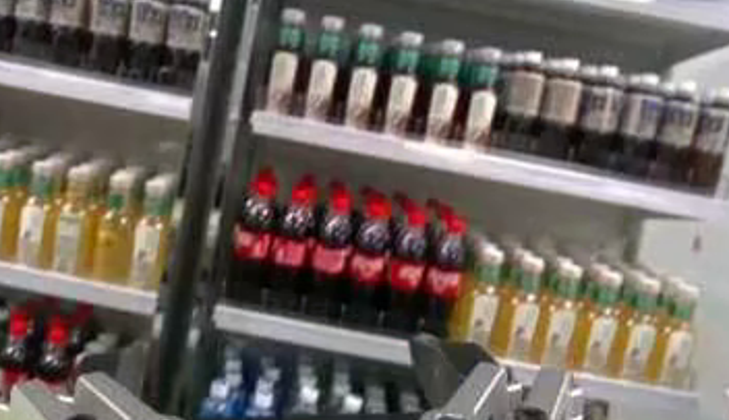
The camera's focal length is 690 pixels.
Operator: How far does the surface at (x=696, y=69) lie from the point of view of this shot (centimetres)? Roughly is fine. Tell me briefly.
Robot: In this image, the depth of the surface at (x=696, y=69) is roughly 154 cm.
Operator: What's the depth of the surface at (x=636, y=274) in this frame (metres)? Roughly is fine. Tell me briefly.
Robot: The estimated depth of the surface at (x=636, y=274) from the camera is 1.36 m.
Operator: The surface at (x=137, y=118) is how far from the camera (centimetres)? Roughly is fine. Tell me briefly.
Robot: Relative to the camera, the surface at (x=137, y=118) sits at a depth of 149 cm.
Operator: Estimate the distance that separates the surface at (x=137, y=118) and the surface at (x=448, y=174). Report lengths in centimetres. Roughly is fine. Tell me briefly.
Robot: The surface at (x=448, y=174) lies at a distance from the surface at (x=137, y=118) of about 71 cm.
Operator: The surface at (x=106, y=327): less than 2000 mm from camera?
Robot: Yes.
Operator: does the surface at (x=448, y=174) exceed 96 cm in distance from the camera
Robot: Yes.
